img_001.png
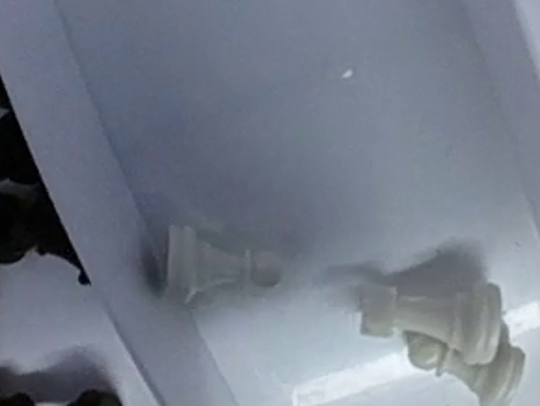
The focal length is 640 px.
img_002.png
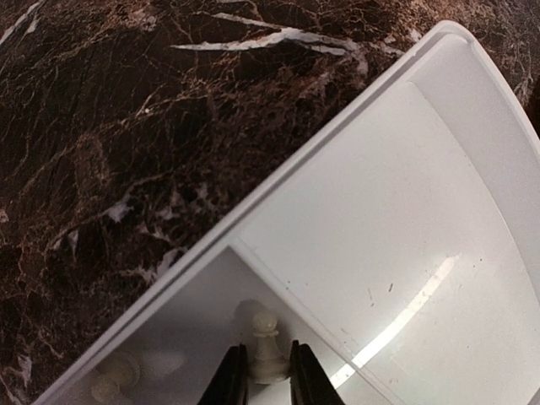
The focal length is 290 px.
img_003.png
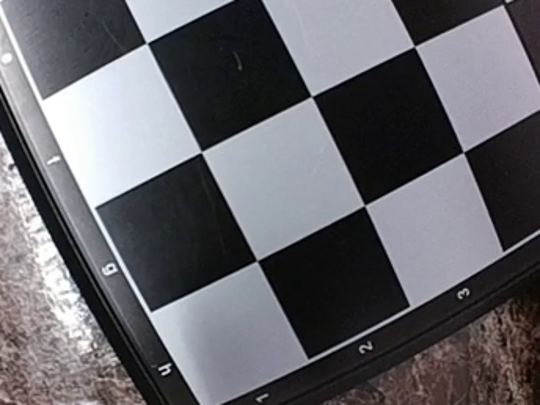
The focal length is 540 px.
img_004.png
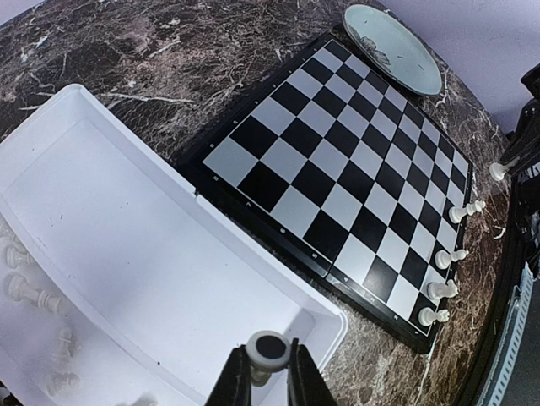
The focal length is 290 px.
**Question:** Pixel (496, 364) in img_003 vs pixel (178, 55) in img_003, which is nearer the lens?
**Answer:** pixel (178, 55) in img_003

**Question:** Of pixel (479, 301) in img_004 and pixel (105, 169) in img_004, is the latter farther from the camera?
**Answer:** no

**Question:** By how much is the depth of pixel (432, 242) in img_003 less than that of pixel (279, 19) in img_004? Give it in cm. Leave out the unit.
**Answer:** 19.6

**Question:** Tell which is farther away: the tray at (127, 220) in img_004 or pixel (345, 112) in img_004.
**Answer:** pixel (345, 112) in img_004

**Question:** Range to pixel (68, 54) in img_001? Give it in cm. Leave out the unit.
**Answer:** 12.5

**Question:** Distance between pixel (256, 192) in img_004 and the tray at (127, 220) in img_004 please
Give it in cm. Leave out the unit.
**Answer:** 9.9

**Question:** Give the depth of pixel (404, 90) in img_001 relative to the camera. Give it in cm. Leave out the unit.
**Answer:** 12.4

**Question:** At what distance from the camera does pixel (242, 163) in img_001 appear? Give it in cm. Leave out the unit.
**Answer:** 13.1

